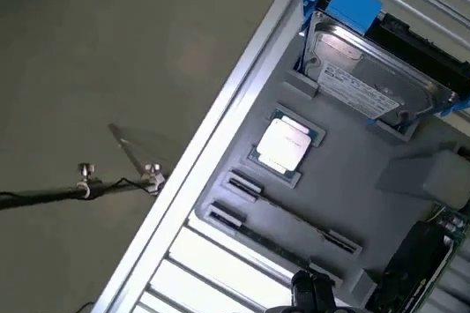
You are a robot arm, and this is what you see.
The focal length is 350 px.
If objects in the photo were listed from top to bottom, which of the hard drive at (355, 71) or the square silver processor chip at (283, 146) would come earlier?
The hard drive.
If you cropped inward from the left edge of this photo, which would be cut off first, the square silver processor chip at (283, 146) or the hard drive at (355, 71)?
The square silver processor chip.
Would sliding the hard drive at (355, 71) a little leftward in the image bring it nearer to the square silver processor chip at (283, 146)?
Yes.
